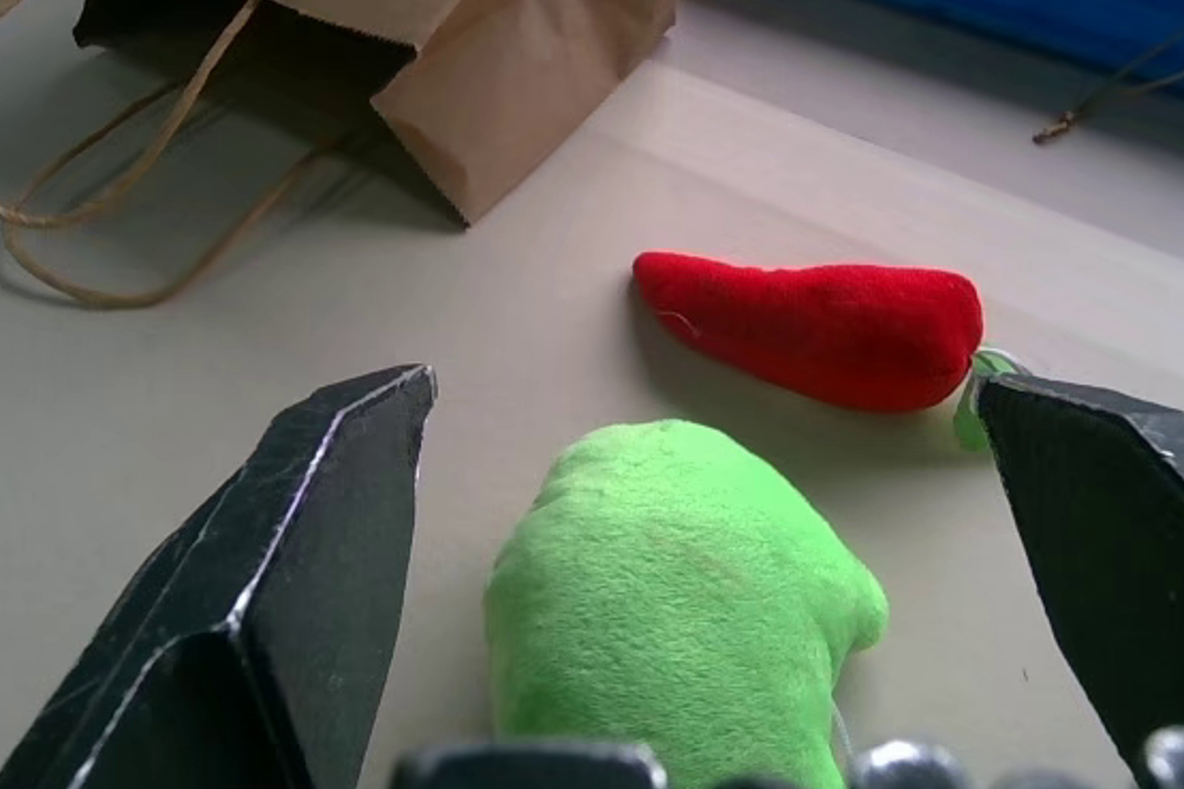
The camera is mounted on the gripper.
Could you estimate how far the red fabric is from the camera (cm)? 21.8
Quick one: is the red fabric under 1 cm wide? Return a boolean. false
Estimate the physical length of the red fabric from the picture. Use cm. 8.6
